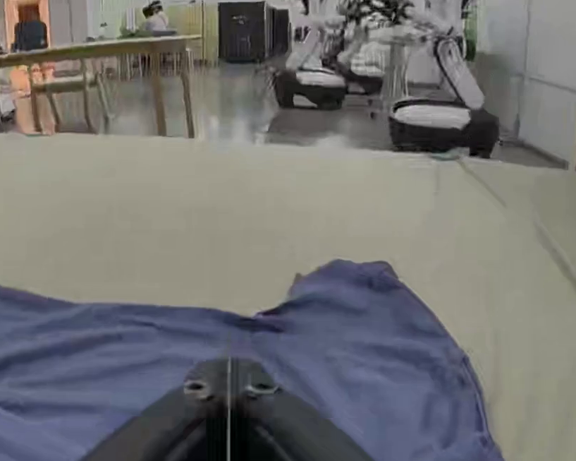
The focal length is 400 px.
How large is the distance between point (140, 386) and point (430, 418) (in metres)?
0.25

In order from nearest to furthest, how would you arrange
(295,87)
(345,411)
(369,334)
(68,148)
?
(345,411)
(369,334)
(68,148)
(295,87)

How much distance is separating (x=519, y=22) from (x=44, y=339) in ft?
11.77

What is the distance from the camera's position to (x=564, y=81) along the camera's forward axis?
228.5cm

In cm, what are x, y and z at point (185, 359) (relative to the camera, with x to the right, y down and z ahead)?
(-9.4, 12.5, 36.3)

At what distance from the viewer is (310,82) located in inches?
139.61

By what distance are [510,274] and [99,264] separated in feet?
1.92

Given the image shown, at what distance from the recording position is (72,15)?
5.61 meters

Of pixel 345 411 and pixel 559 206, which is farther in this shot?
pixel 559 206

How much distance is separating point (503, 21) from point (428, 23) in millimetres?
1469

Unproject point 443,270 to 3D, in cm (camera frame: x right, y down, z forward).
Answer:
(22.0, 5.8, 54.5)

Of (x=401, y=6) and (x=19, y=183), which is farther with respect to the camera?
(x=401, y=6)

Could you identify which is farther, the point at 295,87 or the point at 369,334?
the point at 295,87

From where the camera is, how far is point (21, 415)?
0.896 ft

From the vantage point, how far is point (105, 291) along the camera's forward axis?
46.0cm

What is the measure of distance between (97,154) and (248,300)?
0.73m

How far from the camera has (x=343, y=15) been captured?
330.5 cm

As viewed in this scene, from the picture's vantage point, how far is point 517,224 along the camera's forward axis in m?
0.68

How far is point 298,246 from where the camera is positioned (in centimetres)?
59.5

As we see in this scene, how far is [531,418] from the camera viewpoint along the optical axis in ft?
1.04

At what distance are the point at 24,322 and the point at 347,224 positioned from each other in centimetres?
49.8

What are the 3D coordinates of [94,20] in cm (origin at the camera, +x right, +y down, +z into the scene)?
(-334.6, -368.4, 580.5)

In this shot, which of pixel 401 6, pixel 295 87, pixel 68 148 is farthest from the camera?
pixel 295 87
